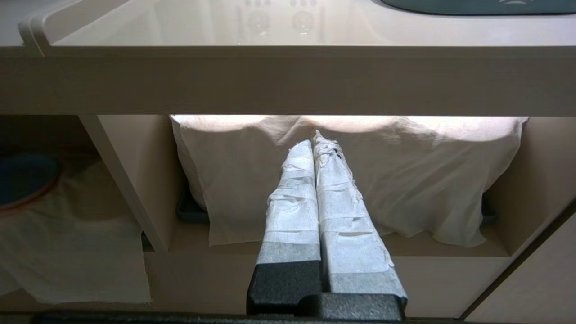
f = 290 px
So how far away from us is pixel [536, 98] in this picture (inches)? 14.8 in
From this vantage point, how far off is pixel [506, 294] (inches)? 30.6 in
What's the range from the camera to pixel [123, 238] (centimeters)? 65.2 cm
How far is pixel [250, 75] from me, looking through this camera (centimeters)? 35.7 cm
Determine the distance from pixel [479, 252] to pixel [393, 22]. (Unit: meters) 0.569 m
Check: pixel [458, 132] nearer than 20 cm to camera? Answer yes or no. no
